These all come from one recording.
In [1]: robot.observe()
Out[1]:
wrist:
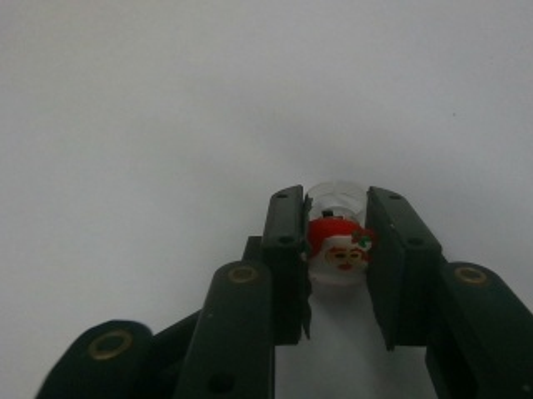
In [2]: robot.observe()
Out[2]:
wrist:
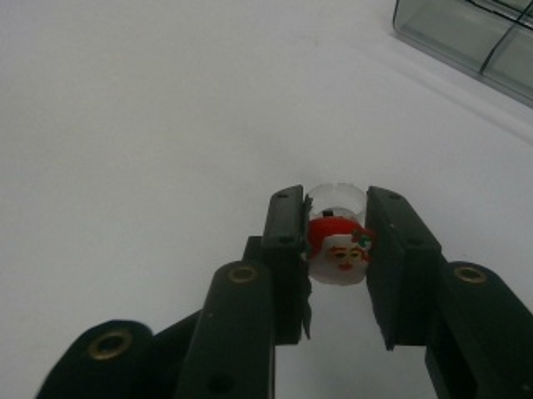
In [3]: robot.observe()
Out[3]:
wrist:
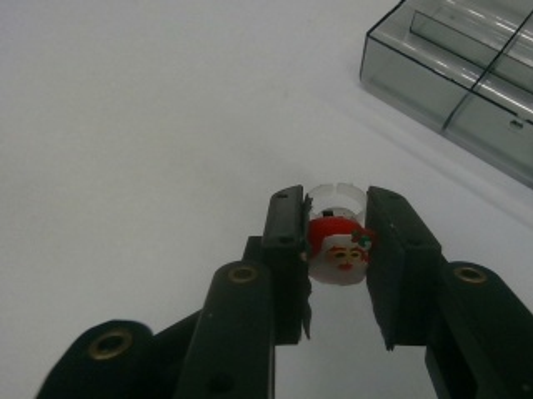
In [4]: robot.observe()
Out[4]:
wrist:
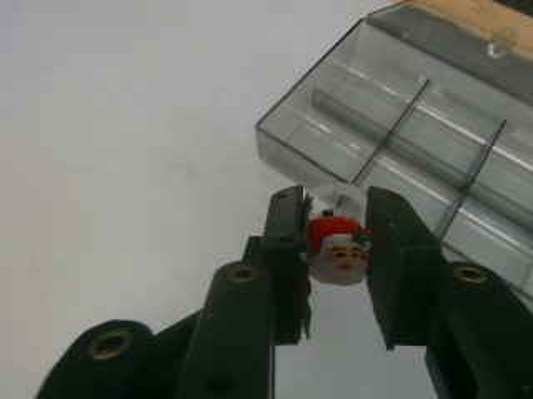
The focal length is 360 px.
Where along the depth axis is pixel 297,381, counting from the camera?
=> The depth of pixel 297,381 is 18.8 cm.
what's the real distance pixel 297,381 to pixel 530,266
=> The distance separating pixel 297,381 and pixel 530,266 is roughly 15.8 cm.
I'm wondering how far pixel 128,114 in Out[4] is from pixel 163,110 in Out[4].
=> The real-world distance between pixel 163,110 in Out[4] and pixel 128,114 in Out[4] is approximately 2.4 cm.
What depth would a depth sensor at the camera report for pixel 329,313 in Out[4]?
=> The estimated depth of pixel 329,313 in Out[4] from the camera is 20.3 cm.
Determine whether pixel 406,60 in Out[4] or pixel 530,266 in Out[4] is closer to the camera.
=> Of pixel 406,60 in Out[4] and pixel 530,266 in Out[4], nearest the camera position is pixel 530,266 in Out[4].
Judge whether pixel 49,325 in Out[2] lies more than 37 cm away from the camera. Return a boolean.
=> false
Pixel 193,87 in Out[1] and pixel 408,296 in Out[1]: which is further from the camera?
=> Of pixel 193,87 in Out[1] and pixel 408,296 in Out[1], the one sitting further away is pixel 193,87 in Out[1].
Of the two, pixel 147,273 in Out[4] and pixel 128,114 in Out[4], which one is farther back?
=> When pixel 147,273 in Out[4] and pixel 128,114 in Out[4] are compared by camera distance, the farther is pixel 128,114 in Out[4].
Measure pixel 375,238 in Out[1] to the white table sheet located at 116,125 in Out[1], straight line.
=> In the real scene, pixel 375,238 in Out[1] and the white table sheet located at 116,125 in Out[1] are separated by 11.0 cm, point to point.
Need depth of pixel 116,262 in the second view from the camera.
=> From the lens, pixel 116,262 in the second view is about 18.1 cm away.
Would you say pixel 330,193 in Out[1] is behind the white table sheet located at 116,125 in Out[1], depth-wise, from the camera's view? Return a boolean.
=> false
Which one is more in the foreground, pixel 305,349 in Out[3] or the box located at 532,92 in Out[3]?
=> The nearer to the camera, of pixel 305,349 in Out[3] and the box located at 532,92 in Out[3], is pixel 305,349 in Out[3].
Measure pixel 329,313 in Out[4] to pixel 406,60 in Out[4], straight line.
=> Pixel 329,313 in Out[4] and pixel 406,60 in Out[4] sit about 18.5 cm from each other.
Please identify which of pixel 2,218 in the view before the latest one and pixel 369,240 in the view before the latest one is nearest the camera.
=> Between pixel 2,218 in the view before the latest one and pixel 369,240 in the view before the latest one, the one that comes first in depth is pixel 369,240 in the view before the latest one.
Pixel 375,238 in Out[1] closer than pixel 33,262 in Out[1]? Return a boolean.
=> true
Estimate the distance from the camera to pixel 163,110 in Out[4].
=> As far as I can tell, pixel 163,110 in Out[4] is 27.1 cm from the camera.
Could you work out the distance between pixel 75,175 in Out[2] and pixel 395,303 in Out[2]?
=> Pixel 75,175 in Out[2] and pixel 395,303 in Out[2] sit about 18.8 cm from each other.
